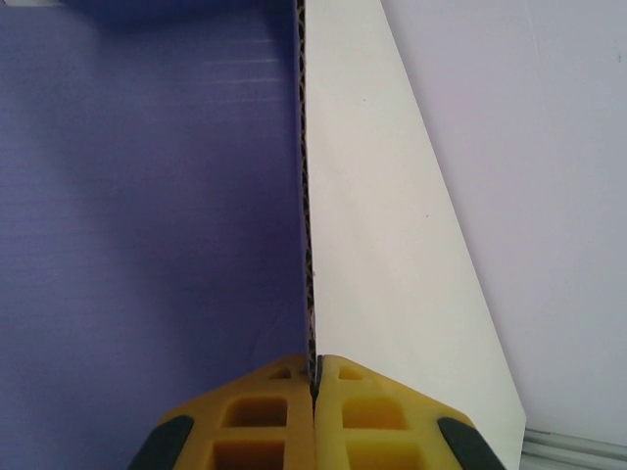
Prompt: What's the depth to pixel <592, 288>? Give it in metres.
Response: 0.426 m

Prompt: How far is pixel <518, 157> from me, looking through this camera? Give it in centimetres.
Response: 39.6 cm

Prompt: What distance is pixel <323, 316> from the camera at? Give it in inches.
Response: 10.0 in

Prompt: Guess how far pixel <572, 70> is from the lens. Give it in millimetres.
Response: 334 mm

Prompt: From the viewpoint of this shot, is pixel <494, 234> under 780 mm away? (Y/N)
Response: Y

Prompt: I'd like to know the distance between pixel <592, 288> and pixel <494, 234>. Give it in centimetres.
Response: 11.9 cm

